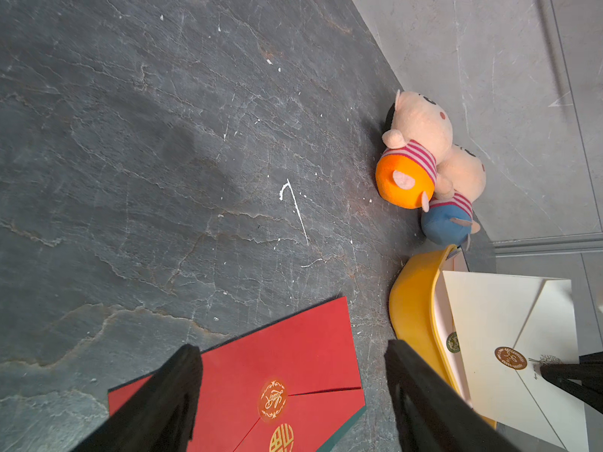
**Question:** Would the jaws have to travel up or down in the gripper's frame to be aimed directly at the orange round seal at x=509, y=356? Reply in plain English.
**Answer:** In the gripper's frame, pointing straight at the orange round seal at x=509, y=356 requires the gripper to move down.

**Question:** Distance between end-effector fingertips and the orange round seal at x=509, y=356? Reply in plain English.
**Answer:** The gap between the jaw tips and the orange round seal at x=509, y=356 is about 33.9 centimeters.

